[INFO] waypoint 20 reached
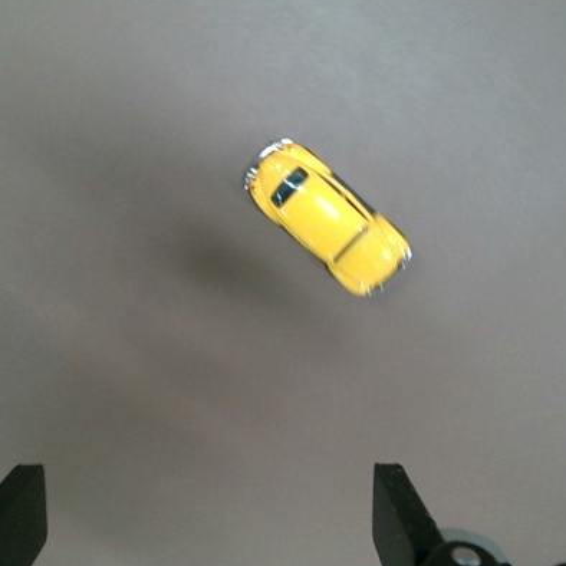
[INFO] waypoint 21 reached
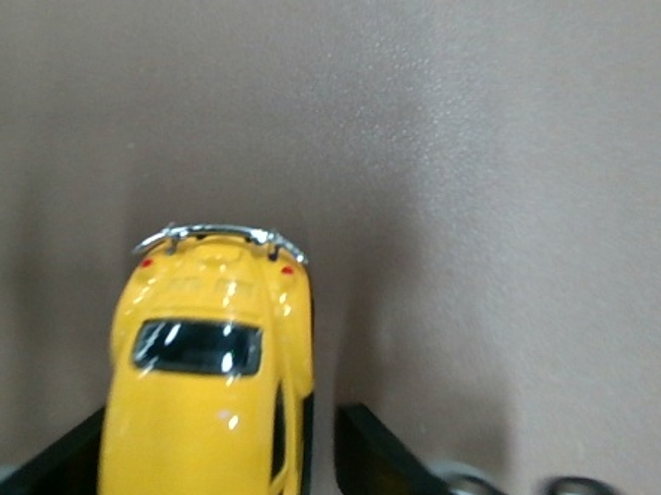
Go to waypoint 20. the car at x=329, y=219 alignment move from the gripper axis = 57 millimeters to the right / 75 millimeters up.
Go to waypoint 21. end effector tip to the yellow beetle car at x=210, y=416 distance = 64 millimeters.
